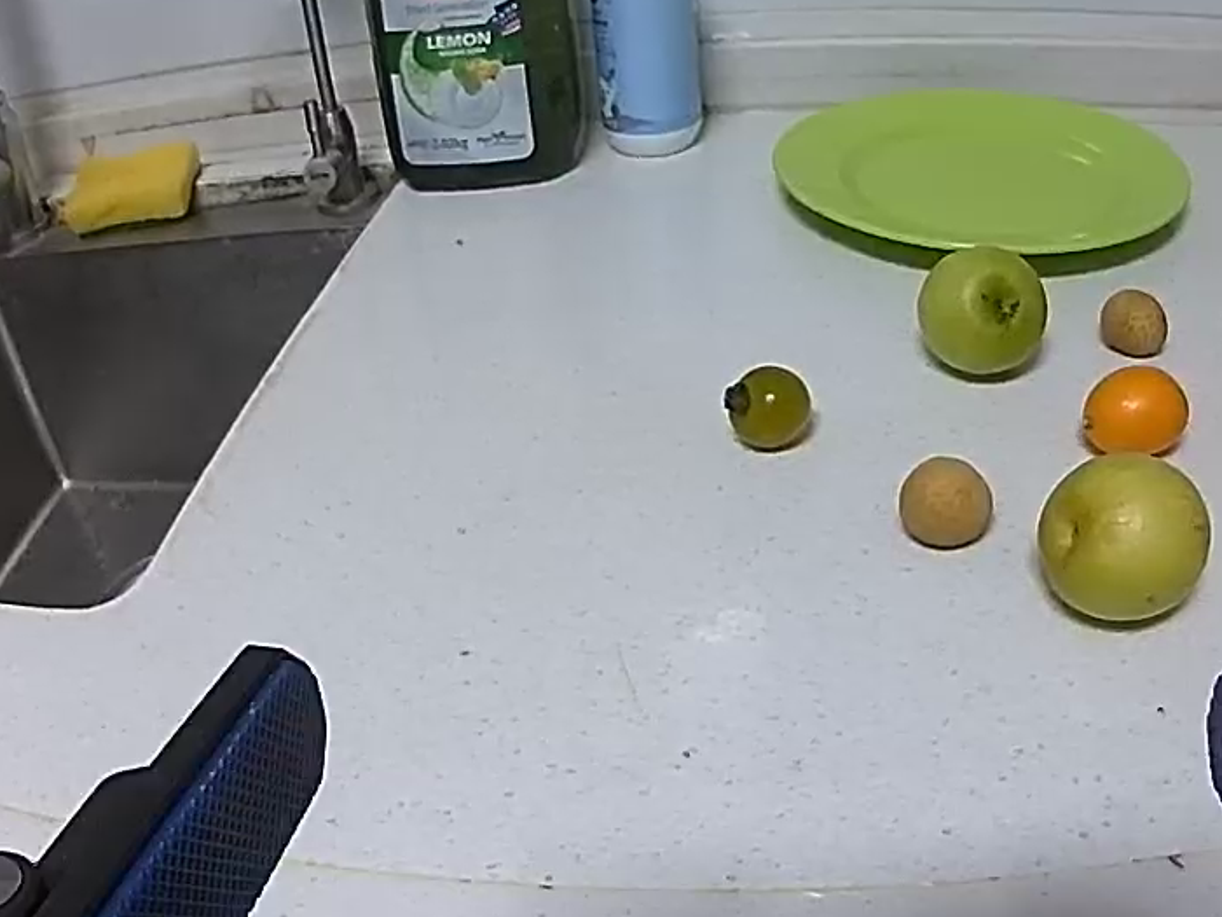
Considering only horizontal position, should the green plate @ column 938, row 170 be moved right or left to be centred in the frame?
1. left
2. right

1

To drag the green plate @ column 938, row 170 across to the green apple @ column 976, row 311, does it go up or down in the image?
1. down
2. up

1

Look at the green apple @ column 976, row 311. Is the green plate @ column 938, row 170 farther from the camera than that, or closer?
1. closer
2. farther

2

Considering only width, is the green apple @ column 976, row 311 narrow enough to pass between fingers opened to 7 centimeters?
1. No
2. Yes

2

